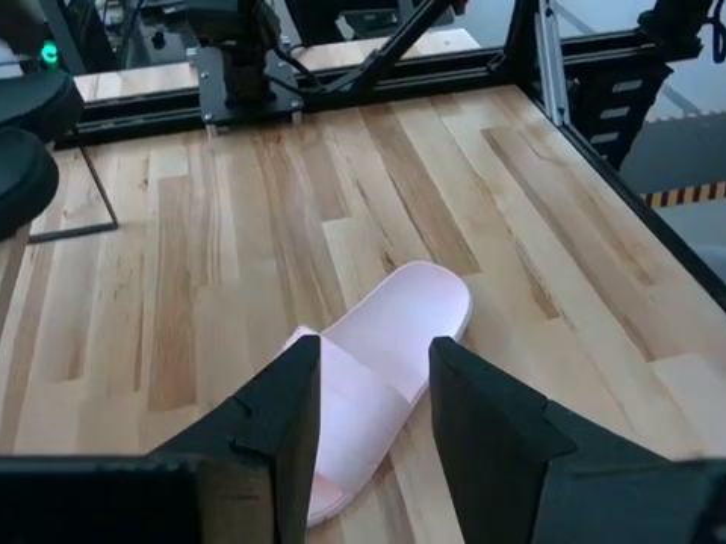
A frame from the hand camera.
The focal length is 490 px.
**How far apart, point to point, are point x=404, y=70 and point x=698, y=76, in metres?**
2.579

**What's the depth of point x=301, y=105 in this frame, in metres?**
0.618

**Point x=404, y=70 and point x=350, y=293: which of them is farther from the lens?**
point x=404, y=70

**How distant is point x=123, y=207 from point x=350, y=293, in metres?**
0.276

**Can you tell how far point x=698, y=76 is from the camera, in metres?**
2.551

